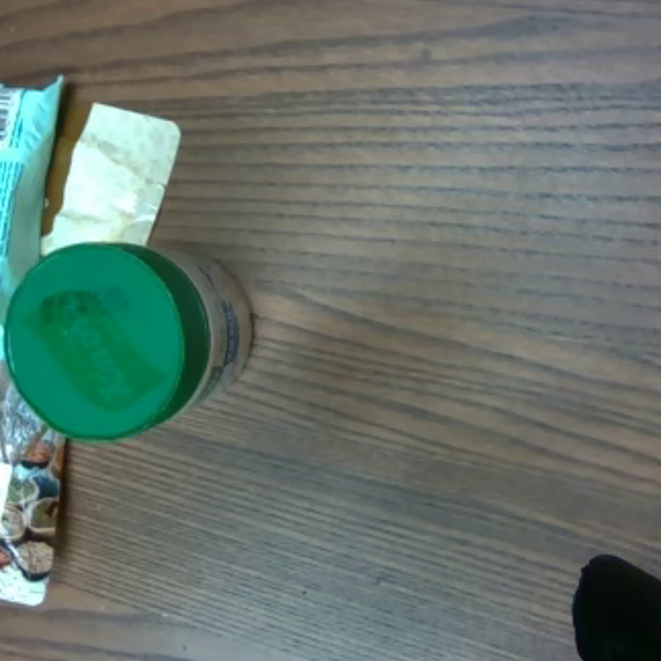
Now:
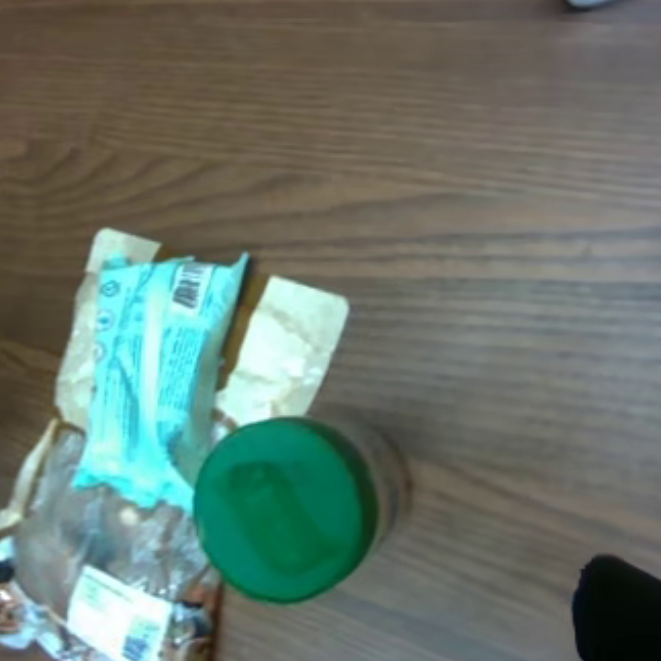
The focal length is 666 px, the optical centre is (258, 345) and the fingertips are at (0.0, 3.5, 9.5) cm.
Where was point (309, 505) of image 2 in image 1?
[129, 333]
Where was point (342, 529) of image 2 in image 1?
[166, 354]
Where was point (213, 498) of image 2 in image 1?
[26, 335]
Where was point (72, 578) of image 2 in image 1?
out of view
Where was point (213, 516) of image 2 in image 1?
[27, 355]
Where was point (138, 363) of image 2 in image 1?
out of view
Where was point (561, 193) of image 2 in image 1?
out of view
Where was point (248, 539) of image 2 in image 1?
[67, 376]
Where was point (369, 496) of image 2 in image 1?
[195, 318]
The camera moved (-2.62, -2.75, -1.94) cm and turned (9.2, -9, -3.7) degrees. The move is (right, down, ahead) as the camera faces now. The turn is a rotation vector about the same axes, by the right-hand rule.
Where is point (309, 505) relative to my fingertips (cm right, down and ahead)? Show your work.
Match in image 1: (129, 333)
Lens distortion: small
Corrected for the turn = (129, 333) rotated by (-9.2, 9, 3.7) degrees = (232, 435)
Disparity in x = 232 - 309 = -77 px
Pixels from centre = 232 - 258 = -26 px
Depth = (focal length * move right - pixels from centre * move ahead) / disparity = (666 * (-2.62) - (-26) * (-1.94)) / (-77) = (-1744.92 - 50.44) / (-77) = -1795.36 / (-77) = 23.3 cm
Right of the camera = (x - centre x) * depth / focal length = (309 - 258) * 23.3 / 666 = 1.8 cm
Down from the camera = (y - centre y) * depth / focal length = (505 - 345) * 23.3 / 666 = 5.6 cm
From the fingertips = (right, down, depth) - fingertips = (1.8, 5.6, 23.3) - (0.0, 3.5, 9.5) = (1.8, 2.1, 13.8) cm
Between the fingers? no
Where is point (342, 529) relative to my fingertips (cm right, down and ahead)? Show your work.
Match in image 1: (166, 354)
Lens distortion: small
Corrected for the turn = (166, 354) rotated by (-9.2, 9, 3.7) degrees = (267, 459)
Disparity in x = 267 - 342 = -75 px
Pixels from centre = 267 - 258 = 9 px
Depth = (focal length * move right - pixels from centre * move ahead) / disparity = (666 * (-2.62) - 9 * (-1.94)) / (-75) = (-1744.92 - (-17.46)) / (-75) = -1727.46 / (-75) = 23.0 cm
Right of the camera = (x - centre x) * depth / focal length = (342 - 258) * 23.0 / 666 = 2.9 cm
Down from the camera = (y - centre y) * depth / focal length = (529 - 345) * 23.0 / 666 = 6.4 cm
From the fingertips = (right, down, depth) - fingertips = (2.9, 6.4, 23.0) - (0.0, 3.5, 9.5) = (2.9, 2.9, 13.5) cm
Between the fingers? no
